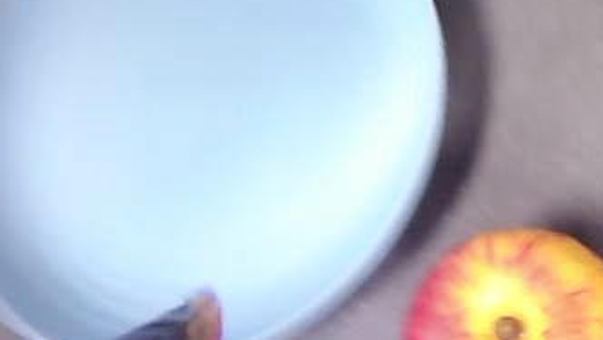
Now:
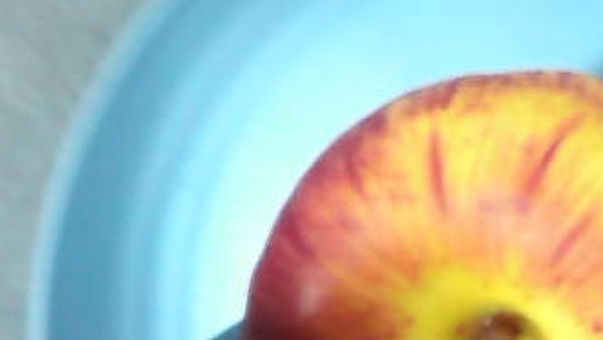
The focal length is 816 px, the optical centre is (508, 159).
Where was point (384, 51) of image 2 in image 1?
[115, 14]
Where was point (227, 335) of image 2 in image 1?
on the gripper
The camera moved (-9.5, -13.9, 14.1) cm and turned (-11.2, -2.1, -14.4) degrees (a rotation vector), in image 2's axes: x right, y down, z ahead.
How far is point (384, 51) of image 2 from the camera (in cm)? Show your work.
In image 1: (115, 14)
Lens distortion: small
With the camera's turn undone = (115, 14) rotated by (11.2, 2.1, 14.4) degrees = (197, -250)
Parallax in y = -250 − 51 = -301 px
Pixels from centre = -250 − 159 = -409 px
Depth = (focal length × move down − pixels from centre × move ahead) / parallax = (816 × (-13.9) − (-409) × 14.1) / (-301) = (-11342.4 − (-5766.9)) / (-301) = -5575.5 / (-301) = 18.5 cm
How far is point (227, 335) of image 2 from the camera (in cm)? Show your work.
In image 1: it moves with the camera, so can't triangulate
Depth ≈ 11.3 cm
